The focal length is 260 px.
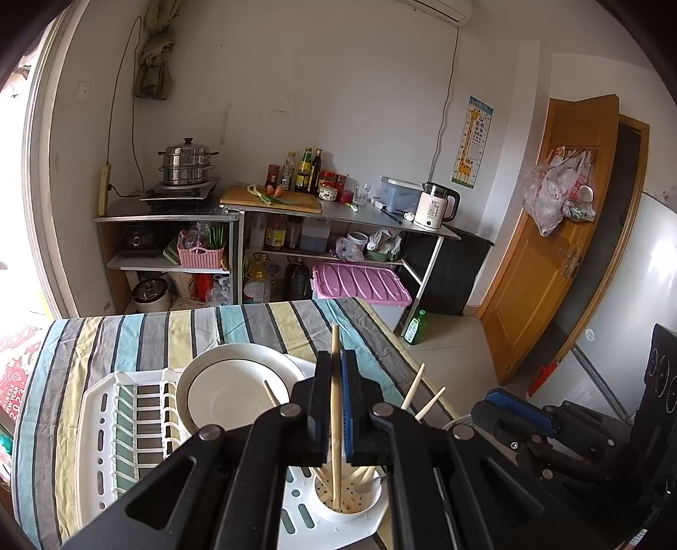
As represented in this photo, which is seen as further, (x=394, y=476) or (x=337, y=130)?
(x=337, y=130)

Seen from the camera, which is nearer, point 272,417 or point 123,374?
point 272,417

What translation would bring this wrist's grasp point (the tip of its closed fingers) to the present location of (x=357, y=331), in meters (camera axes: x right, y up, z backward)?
(0.046, -0.046, -0.378)

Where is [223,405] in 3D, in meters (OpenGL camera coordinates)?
(-0.131, -0.134, -0.265)

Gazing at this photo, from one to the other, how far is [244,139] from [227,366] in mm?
1342

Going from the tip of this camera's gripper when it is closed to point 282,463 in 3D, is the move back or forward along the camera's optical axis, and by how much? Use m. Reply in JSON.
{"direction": "back", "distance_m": 0.070}

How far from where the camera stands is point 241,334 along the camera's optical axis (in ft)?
1.427

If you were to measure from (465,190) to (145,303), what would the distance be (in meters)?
2.162

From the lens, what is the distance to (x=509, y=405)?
5.03 inches

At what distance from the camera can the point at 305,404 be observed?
84 mm

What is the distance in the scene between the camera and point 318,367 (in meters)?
0.106

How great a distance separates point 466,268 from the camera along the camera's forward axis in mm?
1761

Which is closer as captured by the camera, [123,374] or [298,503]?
[298,503]

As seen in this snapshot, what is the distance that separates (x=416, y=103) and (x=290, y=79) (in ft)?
2.508

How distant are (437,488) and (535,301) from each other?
1.703 metres

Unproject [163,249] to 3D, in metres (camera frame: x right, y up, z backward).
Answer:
(-0.821, 0.198, -1.049)

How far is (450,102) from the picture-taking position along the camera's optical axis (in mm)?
1242

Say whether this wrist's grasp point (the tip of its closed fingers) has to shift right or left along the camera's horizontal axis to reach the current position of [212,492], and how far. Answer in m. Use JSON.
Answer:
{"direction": "left", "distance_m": 0.032}

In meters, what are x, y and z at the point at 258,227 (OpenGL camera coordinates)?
(-0.405, 0.337, -1.322)

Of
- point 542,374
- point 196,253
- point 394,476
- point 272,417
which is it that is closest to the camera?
point 394,476

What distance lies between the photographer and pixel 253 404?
0.917ft

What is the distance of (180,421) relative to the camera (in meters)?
0.207

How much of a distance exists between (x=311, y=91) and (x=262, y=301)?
1221 millimetres

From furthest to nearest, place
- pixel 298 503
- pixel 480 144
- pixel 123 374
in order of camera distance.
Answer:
pixel 480 144, pixel 123 374, pixel 298 503

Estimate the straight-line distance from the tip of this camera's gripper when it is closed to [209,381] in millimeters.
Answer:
214

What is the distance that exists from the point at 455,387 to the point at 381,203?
45.66 inches

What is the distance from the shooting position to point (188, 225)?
1068mm
